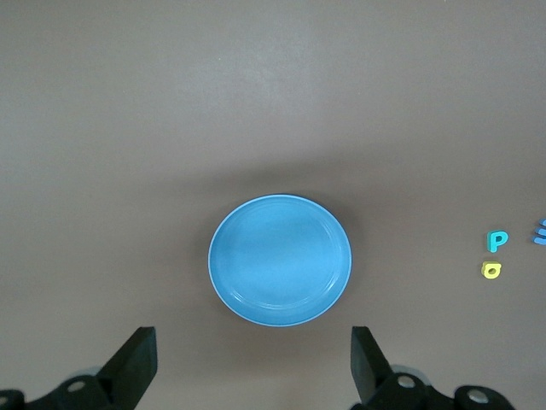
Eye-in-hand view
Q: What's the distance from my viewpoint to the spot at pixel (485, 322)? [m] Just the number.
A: 0.515
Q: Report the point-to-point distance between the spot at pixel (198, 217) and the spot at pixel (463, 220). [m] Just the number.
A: 0.377
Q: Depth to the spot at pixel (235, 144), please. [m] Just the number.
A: 0.437
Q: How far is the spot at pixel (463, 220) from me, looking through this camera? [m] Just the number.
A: 0.471
